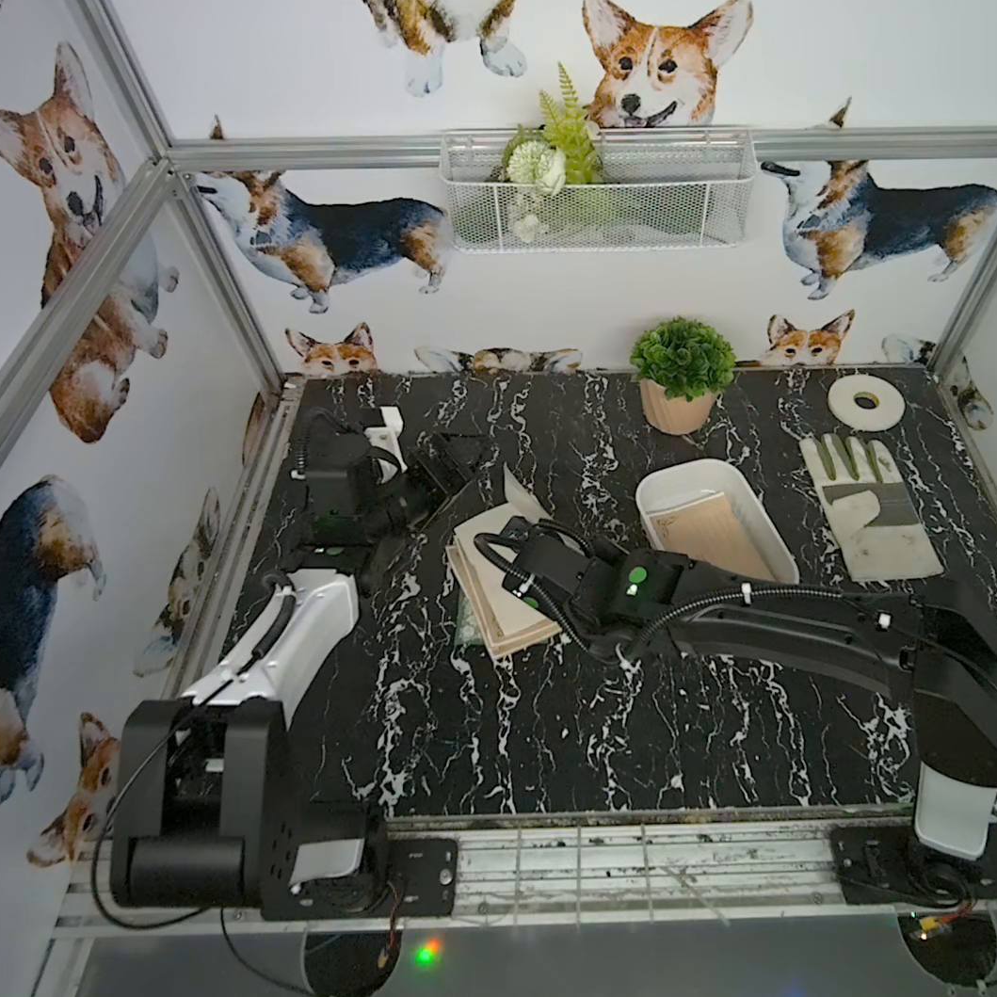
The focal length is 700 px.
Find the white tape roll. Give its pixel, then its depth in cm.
(892, 408), 118.6 cm
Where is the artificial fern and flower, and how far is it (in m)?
(563, 151), 0.829 m
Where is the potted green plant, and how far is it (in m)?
(683, 365), 1.013 m
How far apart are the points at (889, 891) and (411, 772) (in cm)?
53.7
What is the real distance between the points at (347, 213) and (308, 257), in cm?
10.7
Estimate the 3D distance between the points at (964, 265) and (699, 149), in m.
0.508
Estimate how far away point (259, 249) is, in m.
1.069
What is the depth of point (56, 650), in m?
0.715
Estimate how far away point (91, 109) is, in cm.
82.0
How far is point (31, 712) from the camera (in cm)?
69.6
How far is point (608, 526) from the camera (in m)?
1.038
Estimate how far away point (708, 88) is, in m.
0.911
